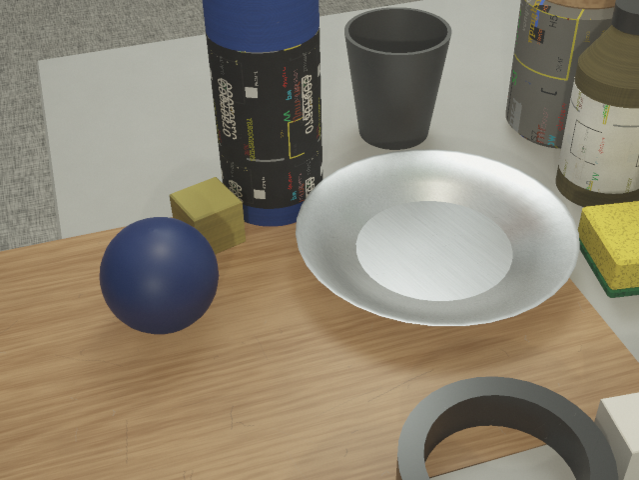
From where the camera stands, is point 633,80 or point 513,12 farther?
point 513,12

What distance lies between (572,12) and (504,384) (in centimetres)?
27.5

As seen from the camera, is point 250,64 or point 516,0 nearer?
point 250,64

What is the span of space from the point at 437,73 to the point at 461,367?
23.3cm

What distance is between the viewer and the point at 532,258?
528mm

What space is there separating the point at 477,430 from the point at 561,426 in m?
0.04

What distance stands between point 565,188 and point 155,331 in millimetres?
298

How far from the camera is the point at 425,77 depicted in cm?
60.1

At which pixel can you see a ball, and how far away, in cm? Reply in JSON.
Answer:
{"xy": [159, 275], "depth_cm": 45.4}

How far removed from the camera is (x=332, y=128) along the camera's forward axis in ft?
2.19

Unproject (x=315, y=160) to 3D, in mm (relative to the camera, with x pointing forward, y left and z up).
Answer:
(560, 3, 52)

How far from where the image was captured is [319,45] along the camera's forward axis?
0.52m

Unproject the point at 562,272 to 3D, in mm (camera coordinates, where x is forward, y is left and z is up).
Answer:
(502, -143, -19)

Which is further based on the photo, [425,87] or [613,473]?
[425,87]

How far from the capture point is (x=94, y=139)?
26.12 inches

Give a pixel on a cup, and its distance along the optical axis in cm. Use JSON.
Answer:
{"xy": [395, 78], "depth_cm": 59.6}

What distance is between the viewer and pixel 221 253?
0.55m

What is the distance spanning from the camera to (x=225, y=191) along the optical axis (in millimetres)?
547

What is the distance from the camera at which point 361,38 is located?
0.64 m
